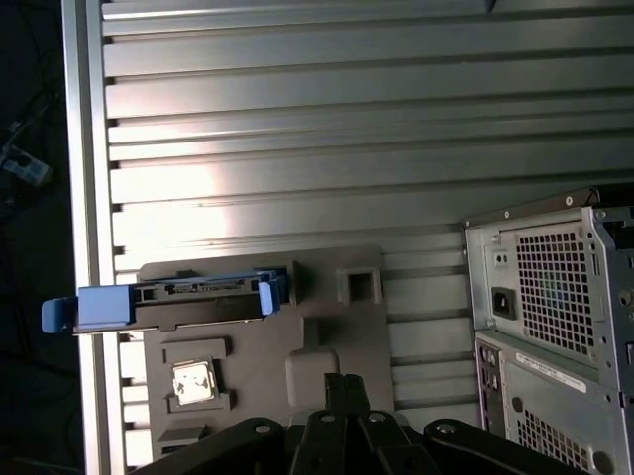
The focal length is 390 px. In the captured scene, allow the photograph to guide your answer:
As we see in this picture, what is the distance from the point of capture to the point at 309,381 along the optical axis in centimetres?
21.2

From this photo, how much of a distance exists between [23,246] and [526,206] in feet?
4.456

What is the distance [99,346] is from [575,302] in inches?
14.96

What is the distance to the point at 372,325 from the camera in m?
0.354

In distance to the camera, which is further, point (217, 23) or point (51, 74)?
point (51, 74)

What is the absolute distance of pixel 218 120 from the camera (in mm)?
364

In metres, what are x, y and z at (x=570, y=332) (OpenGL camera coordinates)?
(0.159, -0.057, -0.244)

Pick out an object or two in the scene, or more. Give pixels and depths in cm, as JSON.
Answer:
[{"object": "grey fixture tray", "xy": [259, 346], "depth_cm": 35.0}, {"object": "disk", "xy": [189, 293], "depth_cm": 20.3}]

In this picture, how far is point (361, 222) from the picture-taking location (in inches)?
14.27

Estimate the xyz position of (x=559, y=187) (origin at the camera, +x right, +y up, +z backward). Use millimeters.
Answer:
(229, 52, -367)

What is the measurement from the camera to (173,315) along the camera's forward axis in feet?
0.663

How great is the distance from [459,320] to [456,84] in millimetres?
222

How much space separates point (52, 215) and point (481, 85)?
1.244m

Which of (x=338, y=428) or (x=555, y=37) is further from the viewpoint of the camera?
(x=555, y=37)

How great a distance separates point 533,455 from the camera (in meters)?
0.093

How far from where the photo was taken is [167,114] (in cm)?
36.3

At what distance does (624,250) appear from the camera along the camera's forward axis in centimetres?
19.1

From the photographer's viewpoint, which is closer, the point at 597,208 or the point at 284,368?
the point at 597,208
